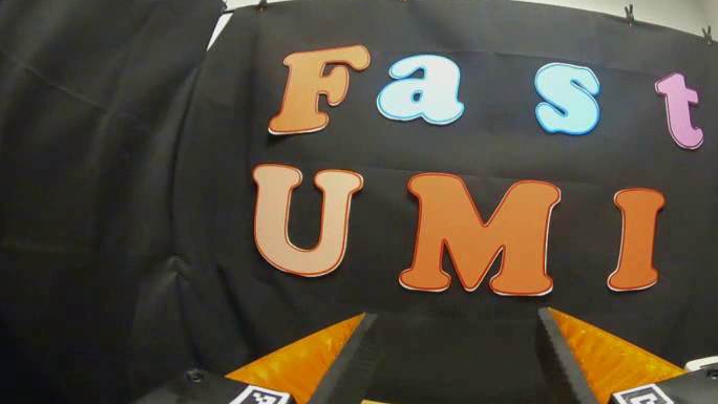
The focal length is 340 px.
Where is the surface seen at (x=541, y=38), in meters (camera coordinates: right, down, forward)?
(0.563, -0.605, 0.845)

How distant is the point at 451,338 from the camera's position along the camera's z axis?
0.700 m

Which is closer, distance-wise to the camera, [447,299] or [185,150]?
[447,299]

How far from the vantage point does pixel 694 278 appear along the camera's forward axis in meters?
0.494

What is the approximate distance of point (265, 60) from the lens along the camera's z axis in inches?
42.56

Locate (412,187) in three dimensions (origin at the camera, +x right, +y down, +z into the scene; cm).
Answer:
(12.6, -4.0, 79.6)

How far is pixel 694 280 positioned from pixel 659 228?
7.78 inches

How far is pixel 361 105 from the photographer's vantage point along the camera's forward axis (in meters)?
0.921

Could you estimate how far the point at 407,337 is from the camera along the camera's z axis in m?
0.729

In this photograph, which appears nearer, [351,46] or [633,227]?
[633,227]

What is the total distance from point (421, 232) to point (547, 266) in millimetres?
302

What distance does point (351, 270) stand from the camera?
79.5cm

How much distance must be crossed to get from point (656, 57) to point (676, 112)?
0.283 m

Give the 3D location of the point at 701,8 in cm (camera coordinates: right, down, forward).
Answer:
(246.0, -163.8, 106.4)

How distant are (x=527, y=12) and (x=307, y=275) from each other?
1203 millimetres

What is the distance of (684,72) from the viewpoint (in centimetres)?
63.7

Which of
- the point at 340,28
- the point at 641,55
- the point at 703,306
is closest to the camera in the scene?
the point at 703,306

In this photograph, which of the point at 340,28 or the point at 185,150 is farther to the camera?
the point at 340,28

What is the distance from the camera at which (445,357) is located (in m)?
0.700

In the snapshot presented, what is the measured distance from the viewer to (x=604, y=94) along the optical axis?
715 mm

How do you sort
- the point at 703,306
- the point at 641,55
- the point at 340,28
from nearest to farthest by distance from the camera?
1. the point at 703,306
2. the point at 641,55
3. the point at 340,28

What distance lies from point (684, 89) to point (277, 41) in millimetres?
1466

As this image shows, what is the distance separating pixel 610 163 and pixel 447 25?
29.23 inches
